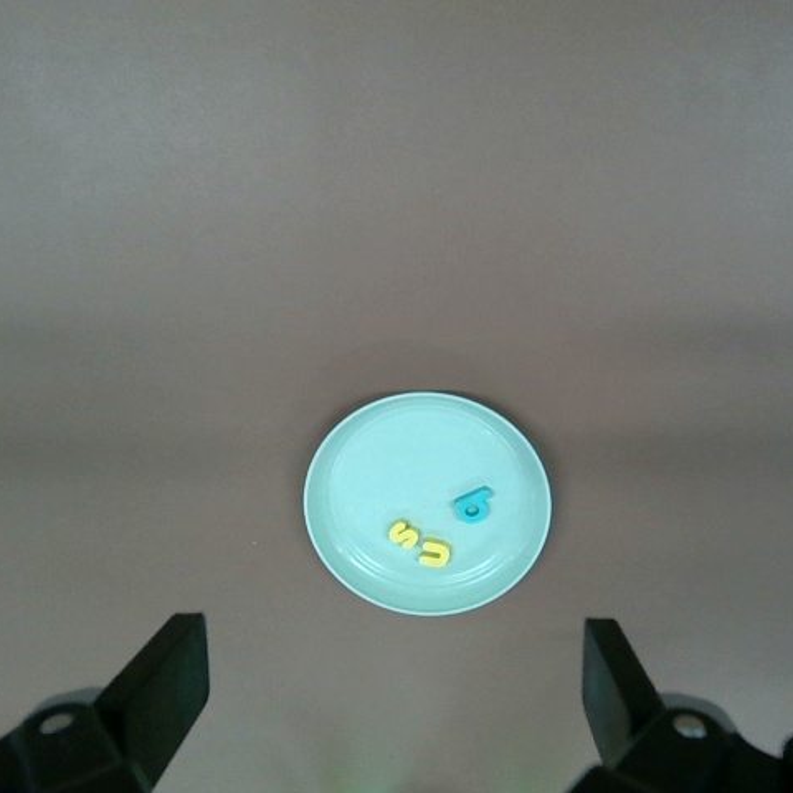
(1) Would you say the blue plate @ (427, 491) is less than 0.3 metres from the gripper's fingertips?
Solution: no
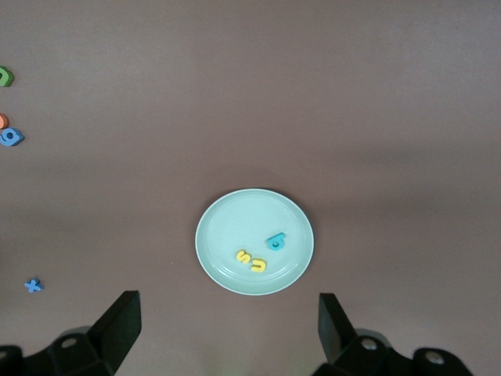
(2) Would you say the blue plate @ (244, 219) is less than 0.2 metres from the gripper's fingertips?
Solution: no
